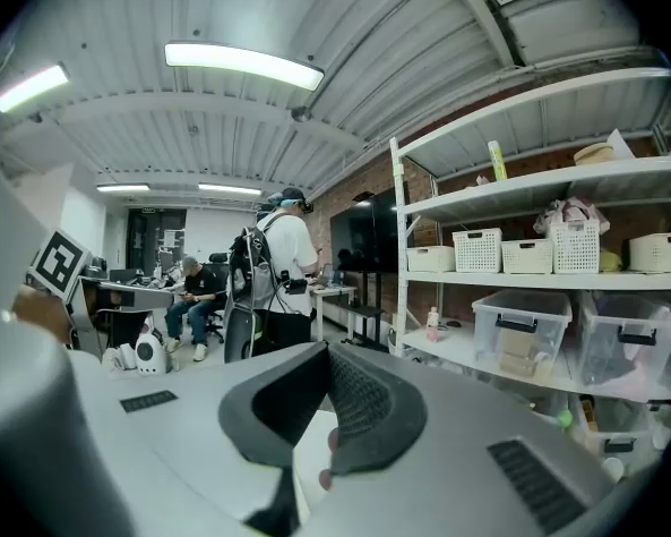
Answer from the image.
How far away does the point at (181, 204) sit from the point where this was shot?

3.37 meters

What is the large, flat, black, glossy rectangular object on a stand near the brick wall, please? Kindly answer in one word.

Screen

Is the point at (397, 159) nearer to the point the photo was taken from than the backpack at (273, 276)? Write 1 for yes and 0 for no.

0

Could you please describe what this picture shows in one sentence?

Seen past a pale gripper with dark jaws, a room with a corrugated ceiling has a person standing with a bag on their back, another person seated near a desk, and white shelves holding baskets and clear plastic bins.

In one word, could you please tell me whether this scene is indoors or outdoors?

Indoors

